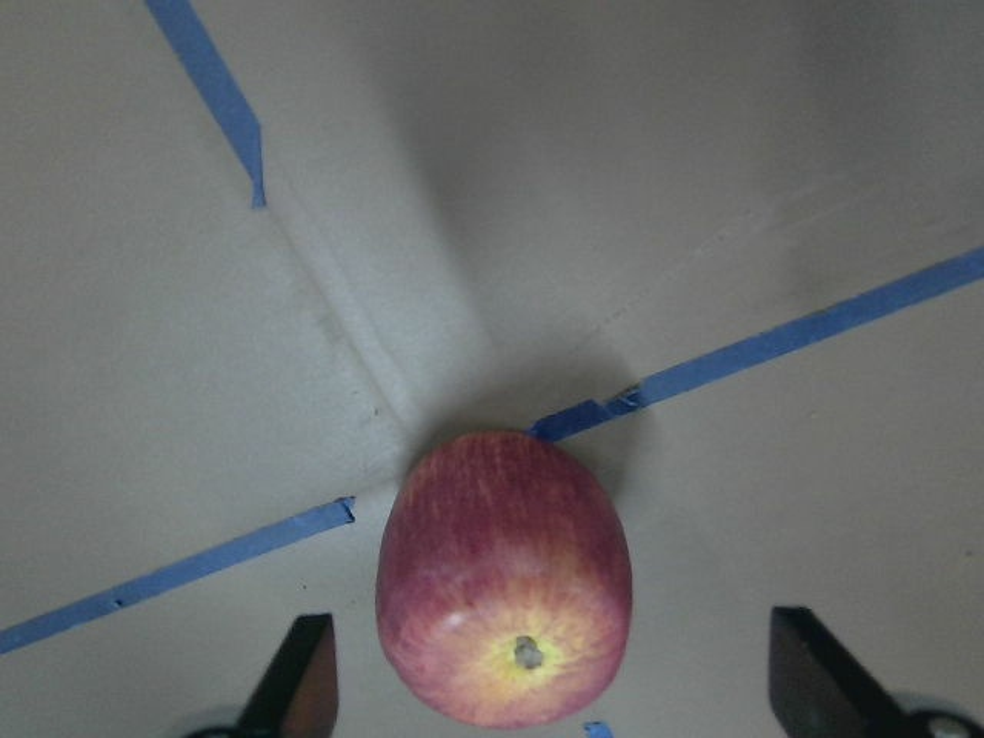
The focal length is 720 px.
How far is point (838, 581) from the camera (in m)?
0.254
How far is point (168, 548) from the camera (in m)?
0.251
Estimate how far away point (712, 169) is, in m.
0.189
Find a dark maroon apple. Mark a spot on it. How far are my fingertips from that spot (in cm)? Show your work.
Where the fingertips would meet: pixel (547, 626), depth ≈ 16.0 cm
Dark maroon apple: pixel (503, 583), depth ≈ 17.7 cm
Ahead = object depth − fingertip depth = 17.7 − 16.0 = 1.7 cm
Right of the fingertips ≈ -1.0 cm
Down from the fingertips ≈ -0.5 cm
Total distance = √(ahead² + right² + down²) = √(1.7² + (-1.0)² + (-0.5)²) = 2.0 cm
